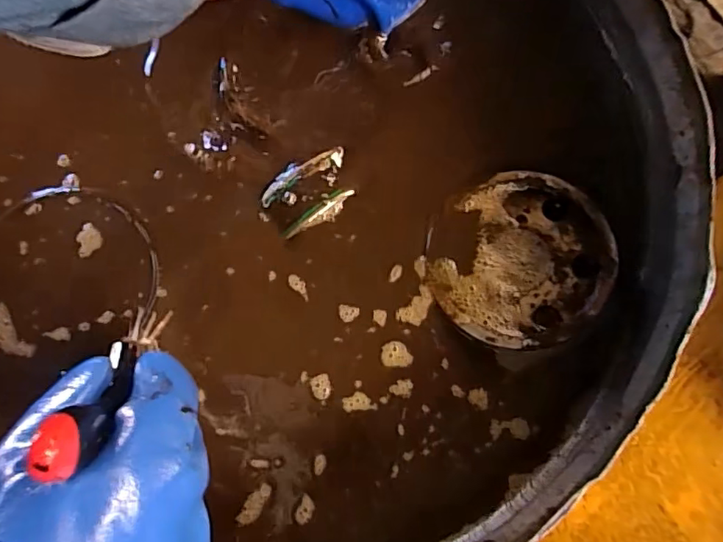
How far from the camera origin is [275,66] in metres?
0.418

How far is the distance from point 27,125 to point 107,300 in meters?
0.147

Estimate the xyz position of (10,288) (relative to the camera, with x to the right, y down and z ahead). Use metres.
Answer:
(-0.238, 0.012, 0.368)

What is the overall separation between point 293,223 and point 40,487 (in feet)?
0.729

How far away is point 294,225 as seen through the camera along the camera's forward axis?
1.260 ft

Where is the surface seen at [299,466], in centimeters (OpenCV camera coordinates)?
(-4.0, 12.5, 35.2)

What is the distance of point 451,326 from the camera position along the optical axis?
1.224 ft

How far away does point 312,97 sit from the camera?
408 mm

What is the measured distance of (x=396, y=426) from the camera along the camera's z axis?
0.356 m

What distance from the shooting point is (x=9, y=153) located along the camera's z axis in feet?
1.274

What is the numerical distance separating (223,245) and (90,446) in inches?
7.09

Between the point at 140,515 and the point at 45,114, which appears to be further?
the point at 45,114

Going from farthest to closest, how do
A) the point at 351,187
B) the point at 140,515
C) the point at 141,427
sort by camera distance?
the point at 351,187 → the point at 141,427 → the point at 140,515

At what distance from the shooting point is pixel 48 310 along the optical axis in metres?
0.367

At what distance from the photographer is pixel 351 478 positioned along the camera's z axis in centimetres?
34.9

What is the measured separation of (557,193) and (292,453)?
24.9 centimetres

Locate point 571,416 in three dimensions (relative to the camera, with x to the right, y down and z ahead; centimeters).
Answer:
(13.7, 9.6, 36.4)

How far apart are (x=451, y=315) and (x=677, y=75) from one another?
8.24 inches

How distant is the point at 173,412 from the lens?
0.254 m

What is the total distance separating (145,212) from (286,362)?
145mm

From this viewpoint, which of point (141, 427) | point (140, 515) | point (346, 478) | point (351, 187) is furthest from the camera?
point (351, 187)

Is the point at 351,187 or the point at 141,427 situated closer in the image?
the point at 141,427

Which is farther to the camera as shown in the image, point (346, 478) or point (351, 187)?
point (351, 187)
